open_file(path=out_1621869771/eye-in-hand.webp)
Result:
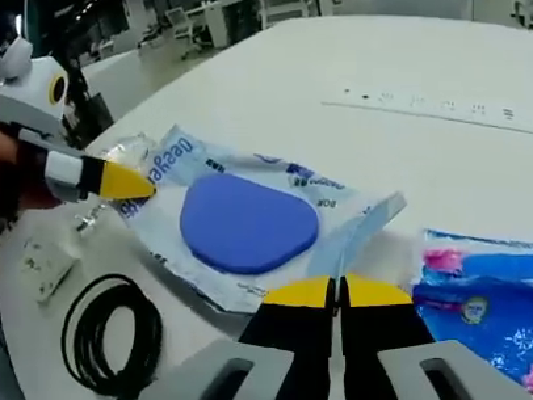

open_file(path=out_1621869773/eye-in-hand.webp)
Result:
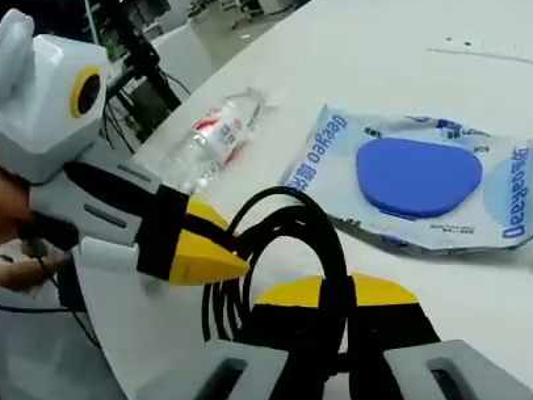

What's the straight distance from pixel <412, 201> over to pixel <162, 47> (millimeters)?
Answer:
1921 millimeters
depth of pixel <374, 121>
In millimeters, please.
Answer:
247 millimeters
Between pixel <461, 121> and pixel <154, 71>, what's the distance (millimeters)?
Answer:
637 millimeters
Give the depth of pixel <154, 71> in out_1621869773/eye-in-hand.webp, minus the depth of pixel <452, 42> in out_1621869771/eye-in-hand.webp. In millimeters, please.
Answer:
163 millimeters
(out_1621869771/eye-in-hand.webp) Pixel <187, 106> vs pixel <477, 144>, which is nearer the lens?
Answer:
pixel <477, 144>
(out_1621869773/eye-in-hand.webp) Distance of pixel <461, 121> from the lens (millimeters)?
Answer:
209 millimeters
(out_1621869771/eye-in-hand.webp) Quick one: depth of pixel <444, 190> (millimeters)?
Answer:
200 millimeters
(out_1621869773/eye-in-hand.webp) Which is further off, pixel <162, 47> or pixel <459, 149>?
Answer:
pixel <162, 47>
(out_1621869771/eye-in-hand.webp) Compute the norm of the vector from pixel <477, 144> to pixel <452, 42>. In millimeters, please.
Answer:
381 millimeters
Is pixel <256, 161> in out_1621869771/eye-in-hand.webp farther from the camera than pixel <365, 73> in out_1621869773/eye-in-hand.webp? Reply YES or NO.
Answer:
NO
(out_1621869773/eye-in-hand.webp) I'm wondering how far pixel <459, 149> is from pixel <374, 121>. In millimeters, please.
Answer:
90 millimeters
